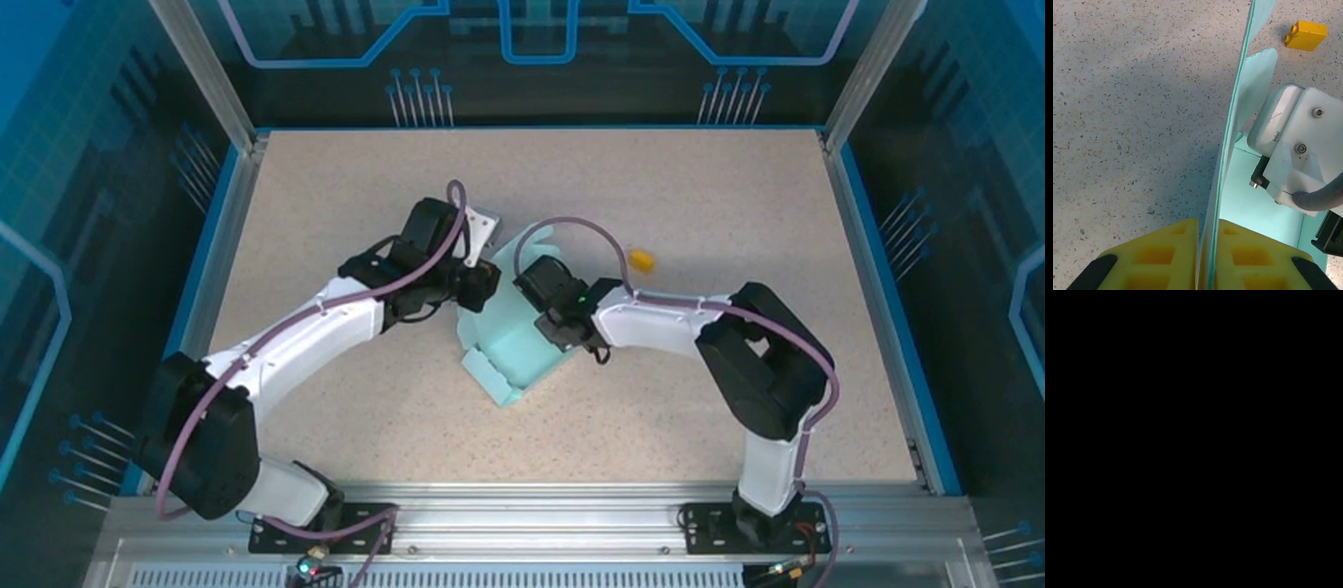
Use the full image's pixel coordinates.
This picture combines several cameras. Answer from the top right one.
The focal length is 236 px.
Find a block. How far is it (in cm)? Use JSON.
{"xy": [1306, 35], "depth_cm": 28.5}
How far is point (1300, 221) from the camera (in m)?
0.246
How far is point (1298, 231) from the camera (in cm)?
24.3
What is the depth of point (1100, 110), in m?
0.248
